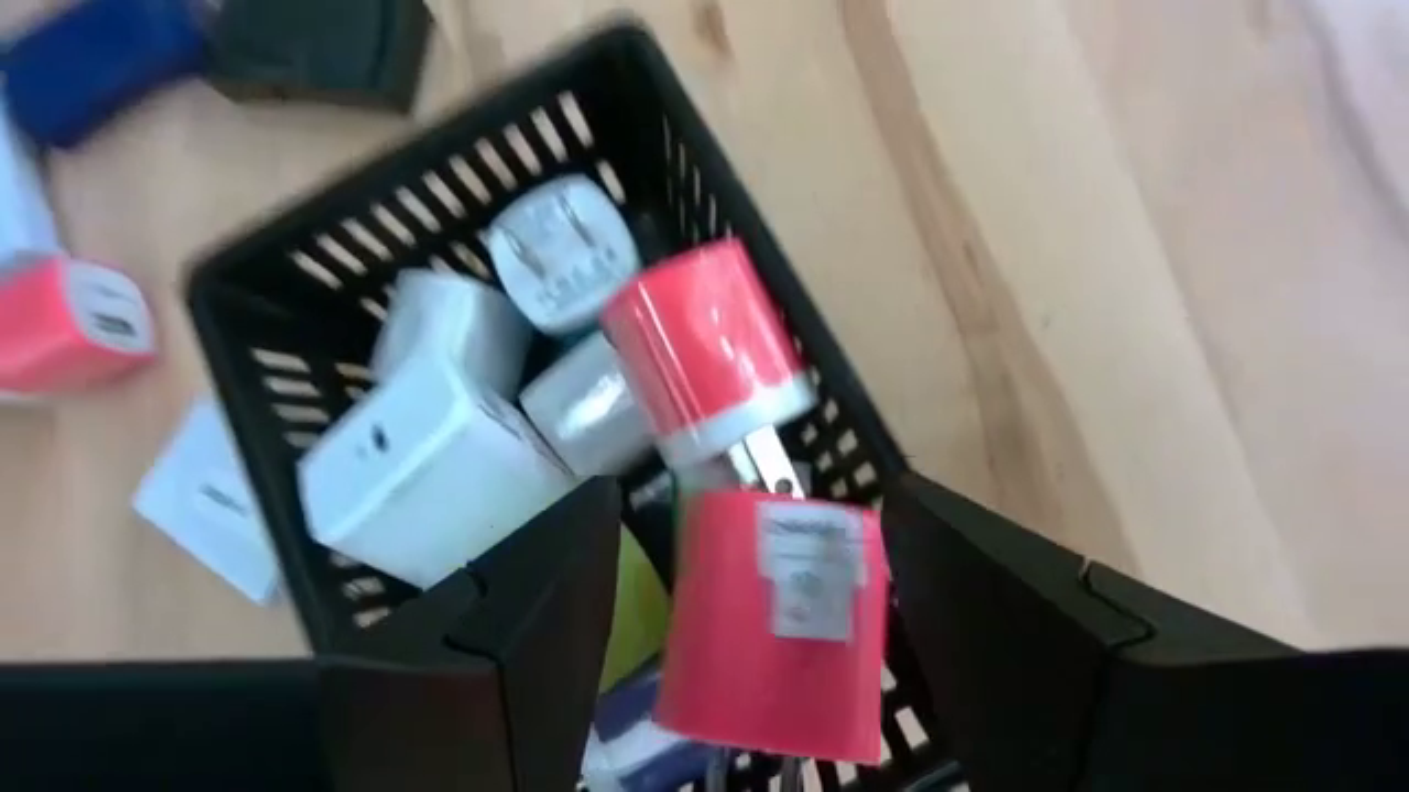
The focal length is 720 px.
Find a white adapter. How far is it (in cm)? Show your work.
Pixel: (560, 243)
Opposite edges: (509, 291), (621, 217)
Size in pixels = sqrt((621 - 509)^2 + (291 - 217)^2) = 134 px
Physical size: about 2.9 cm
Distance = focal length * physical size / size in pixels = 720 * 2.9 / 134 = 15.6 cm
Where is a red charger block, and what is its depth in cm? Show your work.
Pixel: (75, 317)
Opposite edges: (78, 260), (78, 388)
Size in pixels = 388 - 260 = 128 px
Physical size: about 3.5 cm
Distance = focal length * physical size / size in pixels = 720 * 3.5 / 128 = 19.7 cm
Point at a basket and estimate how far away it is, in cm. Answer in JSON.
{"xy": [595, 117], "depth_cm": 16.0}
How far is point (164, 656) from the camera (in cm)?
19.3
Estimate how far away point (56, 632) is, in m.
0.198
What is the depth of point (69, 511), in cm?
20.4
